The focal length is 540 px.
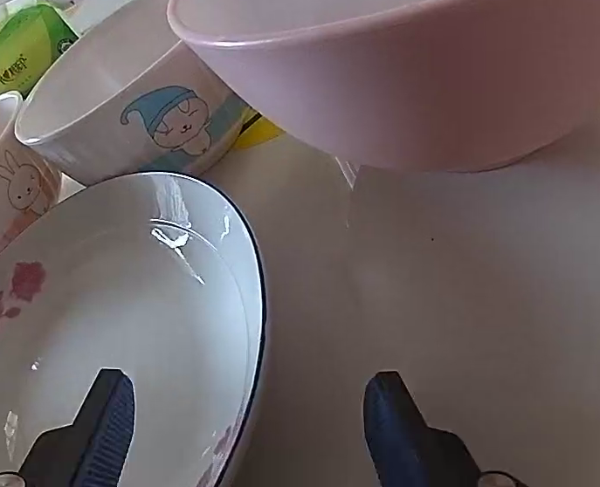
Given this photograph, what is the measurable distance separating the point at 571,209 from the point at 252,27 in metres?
0.116

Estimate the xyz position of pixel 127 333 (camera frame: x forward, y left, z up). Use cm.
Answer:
(18.1, 6.0, -3.2)

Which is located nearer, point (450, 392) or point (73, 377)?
point (450, 392)

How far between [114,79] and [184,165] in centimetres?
8.5

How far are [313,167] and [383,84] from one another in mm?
94

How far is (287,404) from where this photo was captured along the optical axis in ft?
0.469

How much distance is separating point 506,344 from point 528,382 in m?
0.012

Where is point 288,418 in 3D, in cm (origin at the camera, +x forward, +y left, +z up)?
(14.0, 0.2, -4.7)

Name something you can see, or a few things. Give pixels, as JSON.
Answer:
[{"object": "nearby pink bowl", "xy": [431, 0]}]

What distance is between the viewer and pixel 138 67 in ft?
0.849

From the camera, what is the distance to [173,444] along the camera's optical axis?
0.147m

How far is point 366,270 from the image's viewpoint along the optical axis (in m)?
0.160

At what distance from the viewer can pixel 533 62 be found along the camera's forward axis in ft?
0.319

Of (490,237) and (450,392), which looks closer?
(450,392)

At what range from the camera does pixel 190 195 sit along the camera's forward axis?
0.175 m

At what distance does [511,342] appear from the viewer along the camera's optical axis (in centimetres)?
12.6

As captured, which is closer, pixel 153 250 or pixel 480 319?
pixel 480 319

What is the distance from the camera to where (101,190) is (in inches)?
7.82
